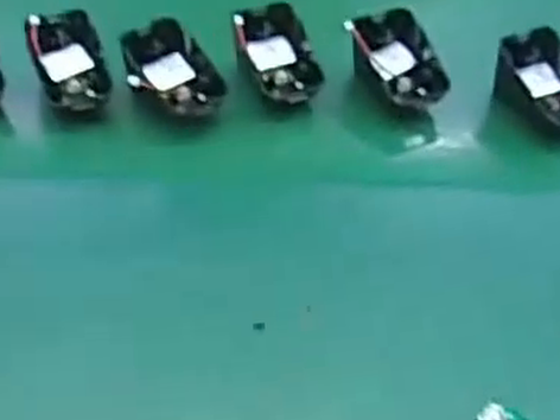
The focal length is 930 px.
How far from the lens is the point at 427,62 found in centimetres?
59.3

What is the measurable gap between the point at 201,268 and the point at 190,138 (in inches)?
3.30

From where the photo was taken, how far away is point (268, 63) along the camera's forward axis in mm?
594

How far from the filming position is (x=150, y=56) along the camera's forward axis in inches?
22.88

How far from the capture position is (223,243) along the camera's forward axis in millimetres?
573

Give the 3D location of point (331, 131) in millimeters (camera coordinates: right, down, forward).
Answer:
(32, -49, 594)

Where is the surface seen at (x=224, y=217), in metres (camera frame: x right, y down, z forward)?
(-0.034, 0.005, 0.576)

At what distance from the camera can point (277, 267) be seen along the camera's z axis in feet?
1.884

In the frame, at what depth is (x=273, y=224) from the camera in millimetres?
577

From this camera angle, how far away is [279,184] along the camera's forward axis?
1.911 feet

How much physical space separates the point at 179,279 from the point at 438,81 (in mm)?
202

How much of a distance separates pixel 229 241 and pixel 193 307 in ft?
0.152

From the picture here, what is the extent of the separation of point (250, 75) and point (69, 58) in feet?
0.373

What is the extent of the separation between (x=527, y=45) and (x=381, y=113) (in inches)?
3.84

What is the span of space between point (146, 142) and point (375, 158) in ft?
0.469

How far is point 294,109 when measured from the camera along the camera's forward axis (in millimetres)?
600

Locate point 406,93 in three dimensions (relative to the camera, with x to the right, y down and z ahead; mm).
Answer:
(78, -73, 591)

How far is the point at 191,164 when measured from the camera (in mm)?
583
